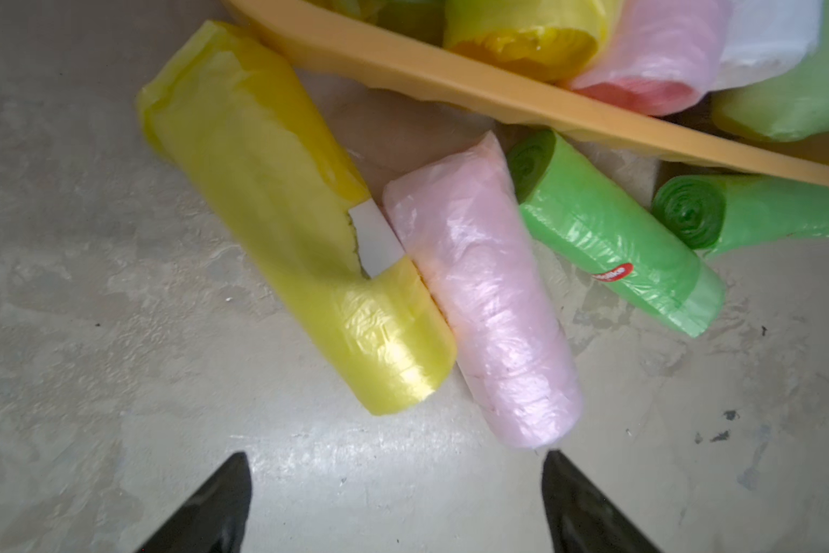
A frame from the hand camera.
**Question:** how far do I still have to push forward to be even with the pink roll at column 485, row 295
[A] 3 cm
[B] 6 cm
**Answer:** B

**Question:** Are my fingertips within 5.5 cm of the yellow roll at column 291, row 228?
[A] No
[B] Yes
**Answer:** A

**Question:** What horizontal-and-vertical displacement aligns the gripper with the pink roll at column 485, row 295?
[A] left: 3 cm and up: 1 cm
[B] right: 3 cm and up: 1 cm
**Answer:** B

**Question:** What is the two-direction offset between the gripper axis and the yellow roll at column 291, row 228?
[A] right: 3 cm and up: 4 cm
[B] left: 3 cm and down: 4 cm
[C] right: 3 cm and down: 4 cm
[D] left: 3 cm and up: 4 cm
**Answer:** D

